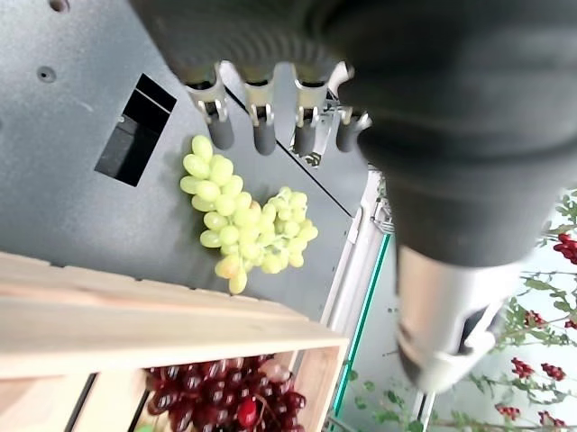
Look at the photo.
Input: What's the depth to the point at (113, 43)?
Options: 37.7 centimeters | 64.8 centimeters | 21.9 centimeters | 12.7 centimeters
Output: 21.9 centimeters
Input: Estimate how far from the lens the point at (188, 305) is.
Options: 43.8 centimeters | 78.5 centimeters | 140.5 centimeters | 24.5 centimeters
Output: 24.5 centimeters
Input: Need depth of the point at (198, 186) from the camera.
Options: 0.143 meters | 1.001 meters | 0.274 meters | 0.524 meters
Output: 0.274 meters
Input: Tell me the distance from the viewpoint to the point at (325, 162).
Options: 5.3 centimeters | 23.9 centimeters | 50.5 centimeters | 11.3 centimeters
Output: 50.5 centimeters
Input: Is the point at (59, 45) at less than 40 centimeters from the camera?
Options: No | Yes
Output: Yes
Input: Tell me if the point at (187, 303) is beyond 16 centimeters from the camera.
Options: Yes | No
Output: Yes
